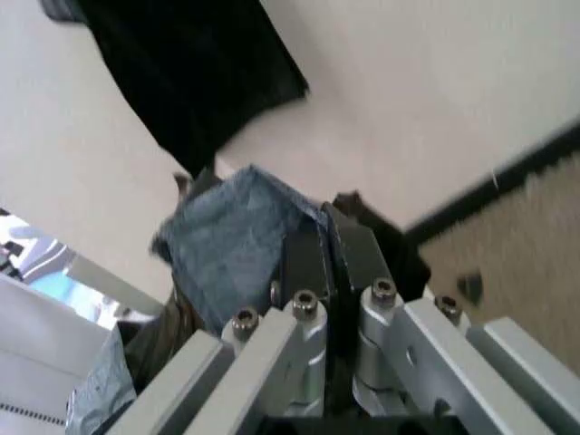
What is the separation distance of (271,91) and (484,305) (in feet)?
1.467

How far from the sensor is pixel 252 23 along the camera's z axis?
0.348 metres

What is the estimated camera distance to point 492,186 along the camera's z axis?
1.742 feet

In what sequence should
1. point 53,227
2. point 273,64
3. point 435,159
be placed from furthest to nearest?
point 53,227, point 435,159, point 273,64

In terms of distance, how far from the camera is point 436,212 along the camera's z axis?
1.908 feet

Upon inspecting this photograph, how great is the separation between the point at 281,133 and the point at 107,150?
0.321 metres

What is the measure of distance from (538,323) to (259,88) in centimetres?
49.3

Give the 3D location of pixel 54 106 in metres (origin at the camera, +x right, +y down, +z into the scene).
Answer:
(-0.388, -0.143, 0.485)

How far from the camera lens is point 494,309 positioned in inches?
19.17

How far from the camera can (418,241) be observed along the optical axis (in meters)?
0.623

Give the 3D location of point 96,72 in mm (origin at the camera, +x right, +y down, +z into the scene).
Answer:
(-296, -172, 451)

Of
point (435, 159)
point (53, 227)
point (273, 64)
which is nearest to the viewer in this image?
point (273, 64)

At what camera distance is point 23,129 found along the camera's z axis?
512 millimetres

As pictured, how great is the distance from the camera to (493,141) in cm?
48.7

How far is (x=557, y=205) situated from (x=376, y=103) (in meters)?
0.327

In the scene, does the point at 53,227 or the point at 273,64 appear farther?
the point at 53,227

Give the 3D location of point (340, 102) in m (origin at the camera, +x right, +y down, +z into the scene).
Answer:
(0.085, -0.140, 0.466)

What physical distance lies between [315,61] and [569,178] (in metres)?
0.444

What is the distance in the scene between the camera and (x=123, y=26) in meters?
0.341

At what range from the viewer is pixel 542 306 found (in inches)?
17.37

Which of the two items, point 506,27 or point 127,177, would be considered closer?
point 506,27

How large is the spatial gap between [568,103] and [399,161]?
0.250 meters

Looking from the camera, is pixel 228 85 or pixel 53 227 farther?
pixel 53 227
